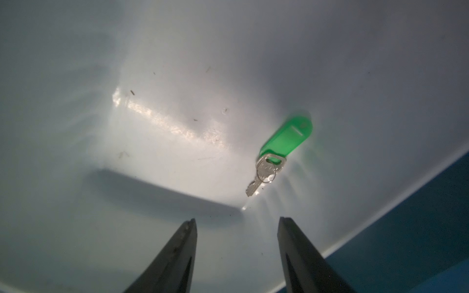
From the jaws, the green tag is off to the right as seen in the photo.
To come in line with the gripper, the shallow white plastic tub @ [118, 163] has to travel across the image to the right.
